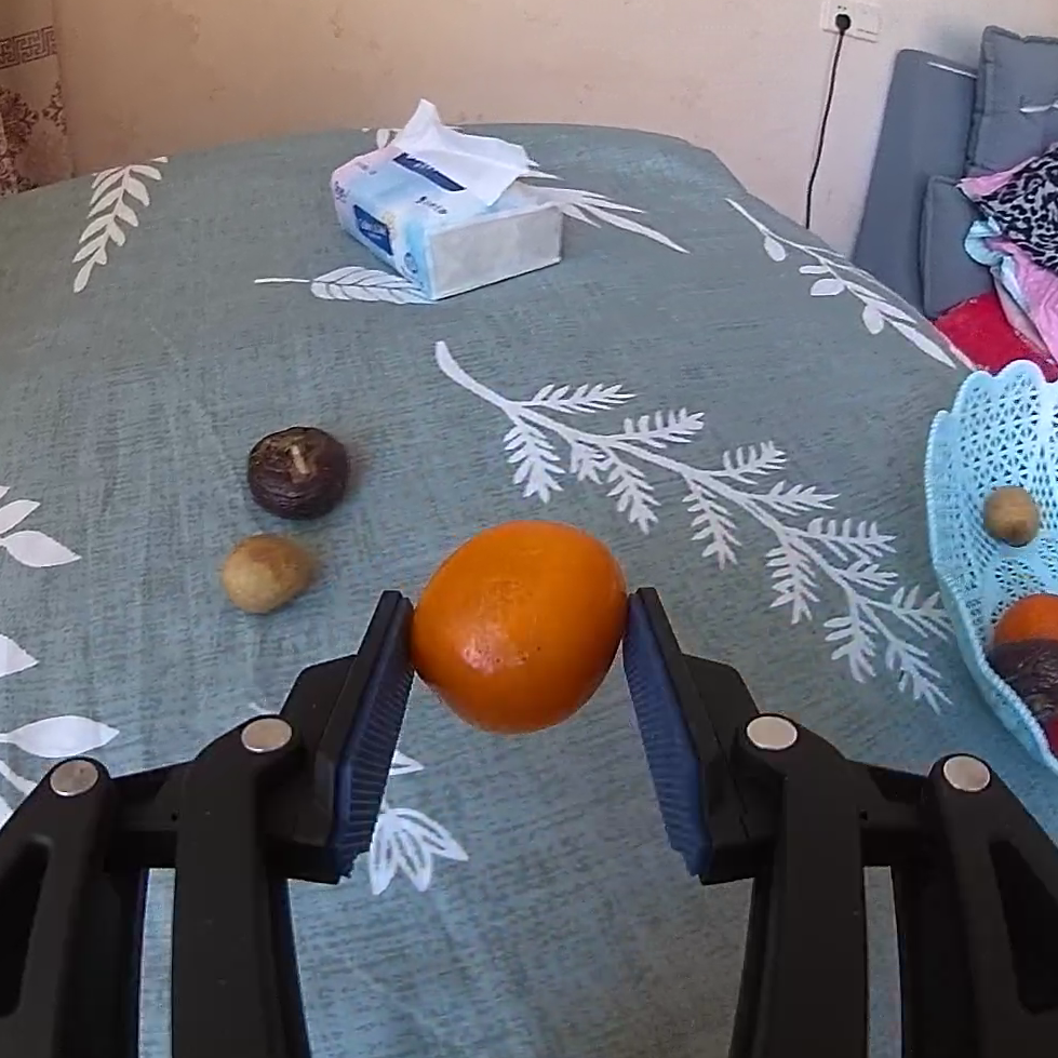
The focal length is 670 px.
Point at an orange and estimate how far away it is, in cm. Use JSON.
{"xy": [522, 614], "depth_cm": 10.6}
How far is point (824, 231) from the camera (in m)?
1.455
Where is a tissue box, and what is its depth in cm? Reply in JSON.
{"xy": [450, 243], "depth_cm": 33.8}
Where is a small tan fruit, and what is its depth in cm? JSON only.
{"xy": [264, 571], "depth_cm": 19.7}
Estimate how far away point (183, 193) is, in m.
0.425
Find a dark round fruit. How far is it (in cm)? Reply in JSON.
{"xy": [299, 468], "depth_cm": 23.1}
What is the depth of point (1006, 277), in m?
1.113
